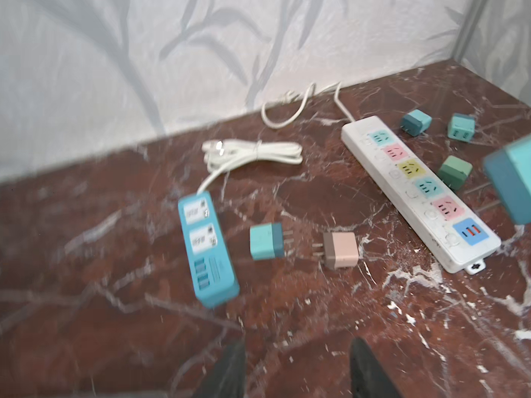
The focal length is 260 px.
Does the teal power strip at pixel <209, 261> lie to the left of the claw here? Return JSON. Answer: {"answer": true}
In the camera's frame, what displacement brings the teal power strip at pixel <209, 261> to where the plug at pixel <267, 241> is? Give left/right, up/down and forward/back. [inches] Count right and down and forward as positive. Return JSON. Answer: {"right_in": 2.9, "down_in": -0.9, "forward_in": 0.8}
